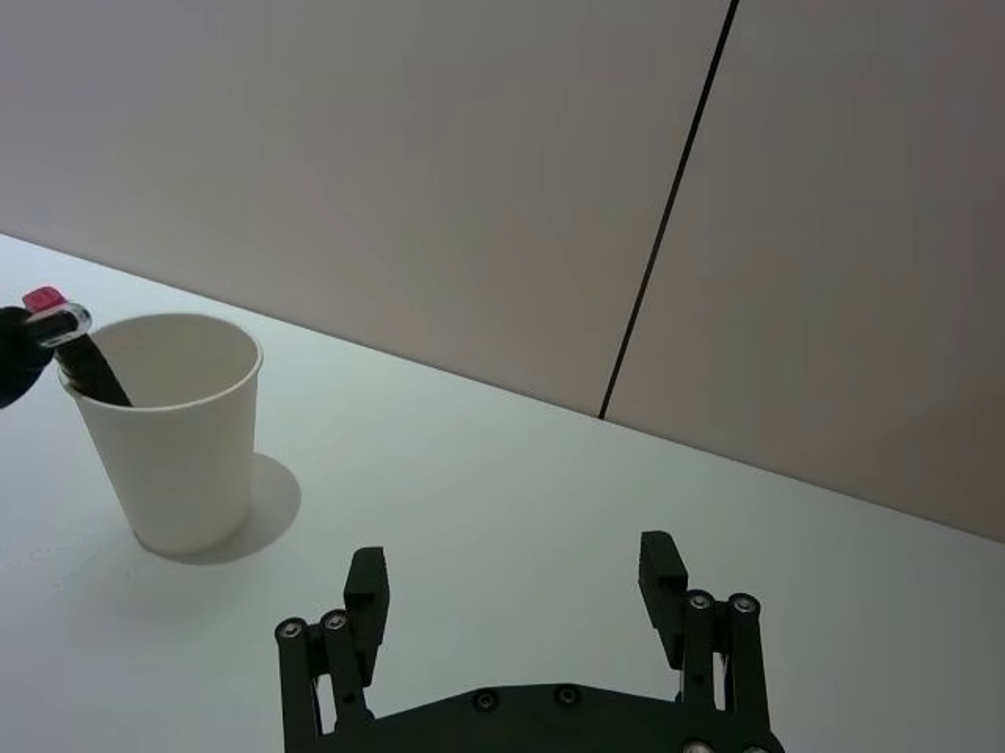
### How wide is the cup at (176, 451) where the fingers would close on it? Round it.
Approx. 8 centimeters

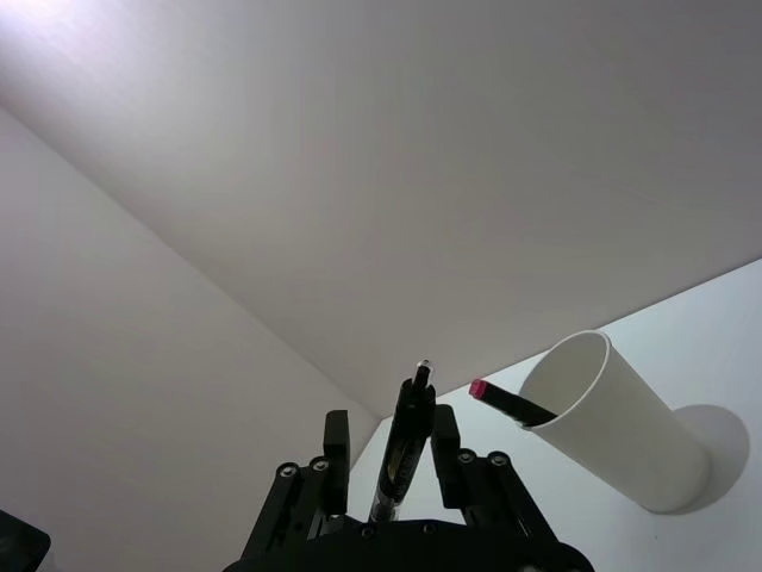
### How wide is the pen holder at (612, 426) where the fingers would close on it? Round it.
Approx. 7 centimeters

